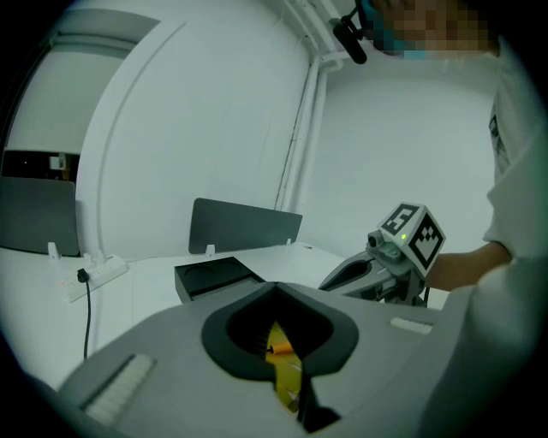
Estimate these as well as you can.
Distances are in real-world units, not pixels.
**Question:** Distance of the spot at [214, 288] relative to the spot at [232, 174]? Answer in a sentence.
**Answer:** From the spot at [232, 174] to the spot at [214, 288] it is 55.0 cm.

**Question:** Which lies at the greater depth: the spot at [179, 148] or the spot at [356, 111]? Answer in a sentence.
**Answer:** From the camera's viewpoint, the farther of the spot at [179, 148] and the spot at [356, 111] is the spot at [356, 111].

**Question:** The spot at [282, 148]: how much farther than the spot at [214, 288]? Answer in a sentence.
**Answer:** Taking the spot at [214, 288] as the reference, the spot at [282, 148] is farther away by 58.5 cm.

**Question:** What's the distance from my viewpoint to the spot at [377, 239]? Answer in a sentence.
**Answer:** The depth of the spot at [377, 239] is 16.4 cm.

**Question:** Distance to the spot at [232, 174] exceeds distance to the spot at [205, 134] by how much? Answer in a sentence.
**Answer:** The camera's distance to the spot at [232, 174] is greater than its distance to the spot at [205, 134] by 16.0 cm.

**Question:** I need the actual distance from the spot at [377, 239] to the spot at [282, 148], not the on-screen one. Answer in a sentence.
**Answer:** The straight-line distance between the spot at [377, 239] and the spot at [282, 148] is 88.6 cm.

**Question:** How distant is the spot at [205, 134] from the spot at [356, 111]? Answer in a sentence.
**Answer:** The 3D distance between the spot at [356, 111] and the spot at [205, 134] comes to 136.3 cm.

